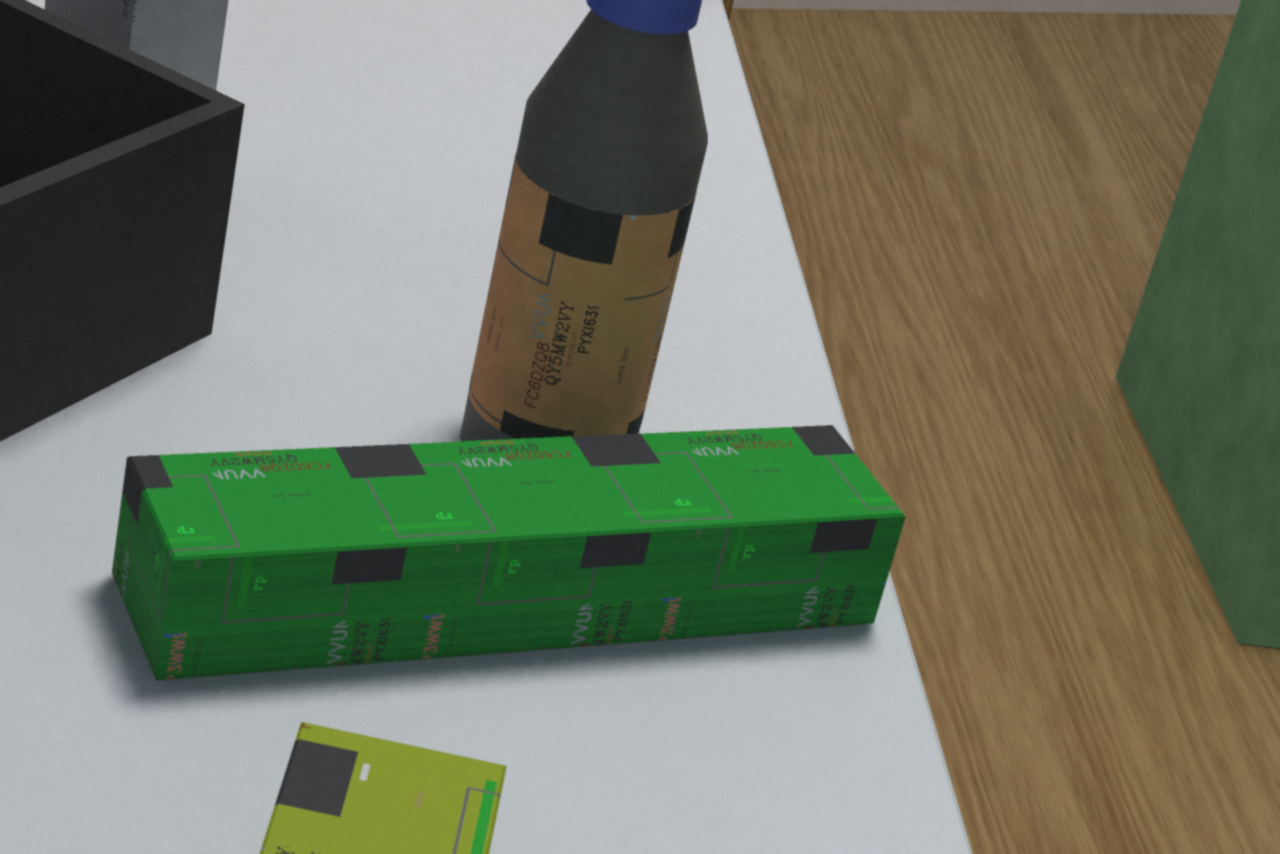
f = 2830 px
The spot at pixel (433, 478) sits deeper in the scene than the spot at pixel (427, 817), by 12.1 cm.
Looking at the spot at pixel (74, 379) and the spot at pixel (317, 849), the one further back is the spot at pixel (74, 379).
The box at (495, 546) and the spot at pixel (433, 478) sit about 2.9 cm from each other.
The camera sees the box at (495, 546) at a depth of 70.2 cm.
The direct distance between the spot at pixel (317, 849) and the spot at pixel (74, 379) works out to 23.7 cm.
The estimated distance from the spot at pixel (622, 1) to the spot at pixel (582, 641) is 16.5 cm.
